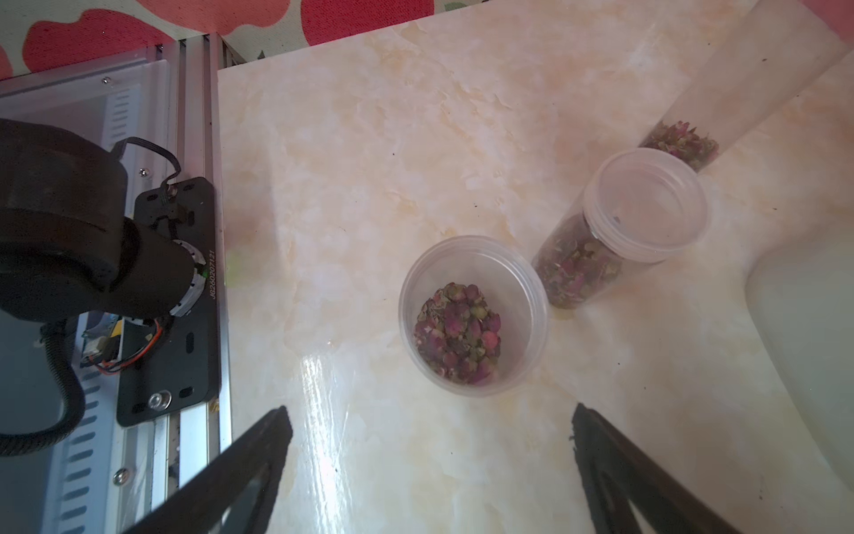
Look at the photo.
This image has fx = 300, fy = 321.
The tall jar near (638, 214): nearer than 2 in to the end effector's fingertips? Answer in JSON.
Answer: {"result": false}
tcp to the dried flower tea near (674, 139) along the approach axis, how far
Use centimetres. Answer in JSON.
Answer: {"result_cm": 20.6}
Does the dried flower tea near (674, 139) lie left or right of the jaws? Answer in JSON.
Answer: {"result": "right"}
